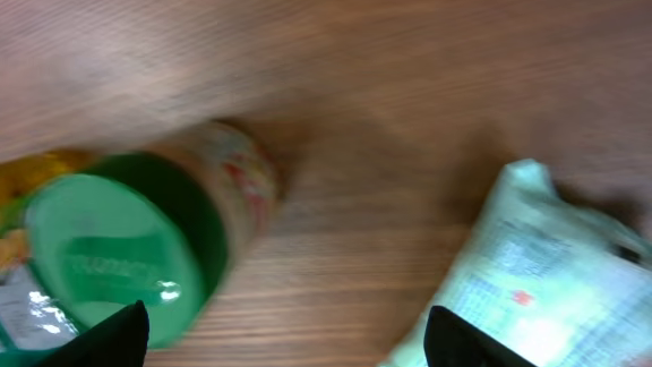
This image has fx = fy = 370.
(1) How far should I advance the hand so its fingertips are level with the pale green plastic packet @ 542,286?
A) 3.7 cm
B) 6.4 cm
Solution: A)
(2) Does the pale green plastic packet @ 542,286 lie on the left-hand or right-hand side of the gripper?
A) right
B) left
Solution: A)
